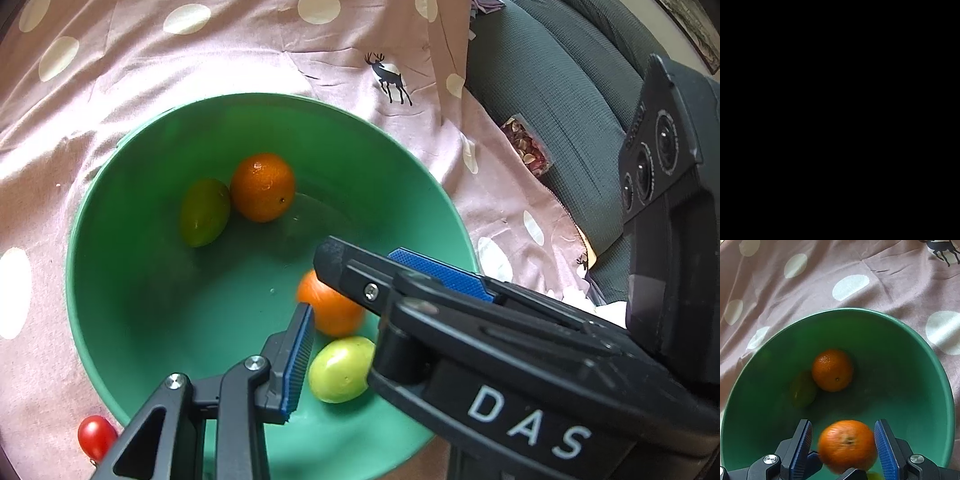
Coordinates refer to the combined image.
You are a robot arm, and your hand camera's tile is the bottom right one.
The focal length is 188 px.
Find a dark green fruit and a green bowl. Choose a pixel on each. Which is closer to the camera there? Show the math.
Dark green fruit: pixel (802, 393), depth ≈ 20.7 cm
Green bowl: pixel (936, 361), depth ≈ 10.7 cm
Depths: 10.7 < 20.7
Closer to the camera: green bowl
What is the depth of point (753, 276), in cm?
39.5
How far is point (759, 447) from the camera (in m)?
0.186
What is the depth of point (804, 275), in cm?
36.1
